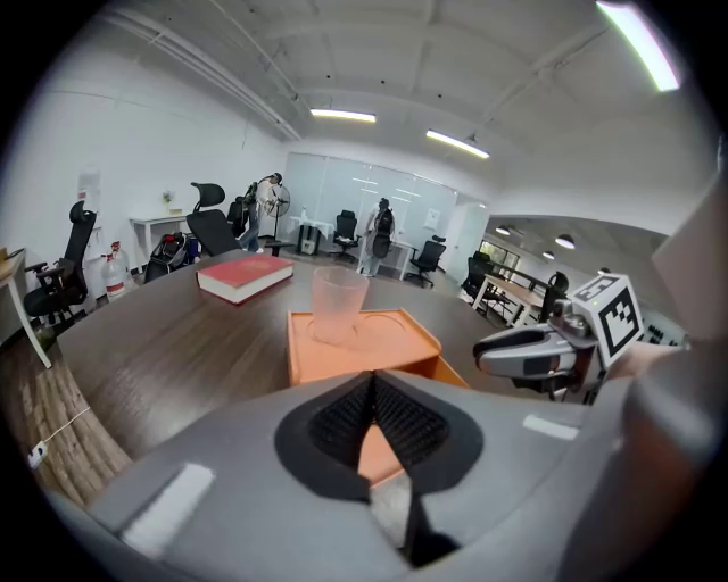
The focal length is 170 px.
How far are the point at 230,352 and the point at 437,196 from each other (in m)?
4.642

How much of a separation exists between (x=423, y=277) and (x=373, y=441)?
389.7 centimetres

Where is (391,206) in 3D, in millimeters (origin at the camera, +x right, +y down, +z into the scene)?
(614, -1978, 3838)

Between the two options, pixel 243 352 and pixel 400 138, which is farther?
pixel 400 138

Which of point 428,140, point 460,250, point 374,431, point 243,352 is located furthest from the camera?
point 460,250

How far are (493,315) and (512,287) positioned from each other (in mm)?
1091

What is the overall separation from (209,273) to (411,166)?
4.496 meters

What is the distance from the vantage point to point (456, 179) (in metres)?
3.518

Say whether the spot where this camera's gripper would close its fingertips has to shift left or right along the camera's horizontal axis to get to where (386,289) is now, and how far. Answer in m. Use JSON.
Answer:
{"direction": "right", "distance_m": 0.076}

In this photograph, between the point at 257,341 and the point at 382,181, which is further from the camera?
the point at 382,181

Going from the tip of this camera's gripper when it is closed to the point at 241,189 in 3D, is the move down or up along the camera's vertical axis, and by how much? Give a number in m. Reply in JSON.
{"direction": "up", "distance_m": 2.068}

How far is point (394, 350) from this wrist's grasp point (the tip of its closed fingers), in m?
0.161

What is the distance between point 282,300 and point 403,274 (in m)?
3.216

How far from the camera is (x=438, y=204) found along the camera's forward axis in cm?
377.4

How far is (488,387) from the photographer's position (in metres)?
0.305

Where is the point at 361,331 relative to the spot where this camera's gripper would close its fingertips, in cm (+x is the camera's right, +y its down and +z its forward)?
(-1.6, 1.9, 17.8)

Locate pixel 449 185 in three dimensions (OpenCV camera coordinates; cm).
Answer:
(205.1, -253.6, 359.7)

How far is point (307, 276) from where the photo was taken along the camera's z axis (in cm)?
63.0

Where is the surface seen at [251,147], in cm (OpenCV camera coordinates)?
(-231.4, -288.7, 249.9)

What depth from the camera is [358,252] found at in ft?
13.661

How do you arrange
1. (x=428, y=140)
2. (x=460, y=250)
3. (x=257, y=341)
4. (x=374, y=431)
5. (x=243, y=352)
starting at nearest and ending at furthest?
(x=374, y=431) → (x=243, y=352) → (x=257, y=341) → (x=428, y=140) → (x=460, y=250)

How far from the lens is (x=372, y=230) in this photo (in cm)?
297.8

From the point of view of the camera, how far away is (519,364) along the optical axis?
0.420ft

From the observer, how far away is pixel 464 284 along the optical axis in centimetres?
287.7

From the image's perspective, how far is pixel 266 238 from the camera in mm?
3860

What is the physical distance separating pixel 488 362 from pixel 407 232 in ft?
13.911

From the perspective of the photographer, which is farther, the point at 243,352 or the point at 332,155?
the point at 332,155
